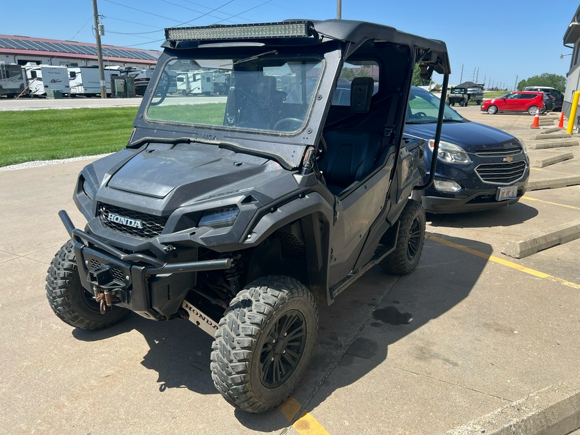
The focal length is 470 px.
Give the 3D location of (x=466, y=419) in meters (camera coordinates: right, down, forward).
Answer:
(1.03, 1.18, 2.77)

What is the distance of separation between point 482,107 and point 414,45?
3100 cm

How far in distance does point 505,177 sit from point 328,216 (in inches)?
182

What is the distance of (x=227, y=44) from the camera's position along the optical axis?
3285mm

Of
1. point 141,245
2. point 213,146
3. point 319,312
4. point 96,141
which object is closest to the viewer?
point 141,245

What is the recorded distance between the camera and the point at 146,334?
12.0 feet

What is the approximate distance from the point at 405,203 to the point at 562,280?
185 cm

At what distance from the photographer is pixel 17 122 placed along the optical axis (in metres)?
16.3

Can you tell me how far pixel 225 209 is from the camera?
101 inches

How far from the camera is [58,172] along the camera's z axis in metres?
9.23

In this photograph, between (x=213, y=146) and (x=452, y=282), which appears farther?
(x=452, y=282)

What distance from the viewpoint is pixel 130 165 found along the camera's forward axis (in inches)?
121

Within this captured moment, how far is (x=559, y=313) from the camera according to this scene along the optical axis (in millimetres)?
4137

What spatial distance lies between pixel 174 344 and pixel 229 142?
156 cm

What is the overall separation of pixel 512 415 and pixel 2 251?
16.8ft

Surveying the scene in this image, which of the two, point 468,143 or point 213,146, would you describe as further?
point 468,143

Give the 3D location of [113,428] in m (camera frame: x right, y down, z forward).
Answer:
(-0.99, 1.19, 2.68)

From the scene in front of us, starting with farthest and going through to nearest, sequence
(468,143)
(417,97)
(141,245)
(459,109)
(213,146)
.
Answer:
(459,109), (417,97), (468,143), (213,146), (141,245)

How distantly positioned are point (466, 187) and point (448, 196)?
10.2 inches

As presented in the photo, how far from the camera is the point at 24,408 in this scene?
111 inches

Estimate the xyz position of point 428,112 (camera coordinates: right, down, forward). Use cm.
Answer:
(225, -170, 770)

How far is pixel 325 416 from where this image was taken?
281cm
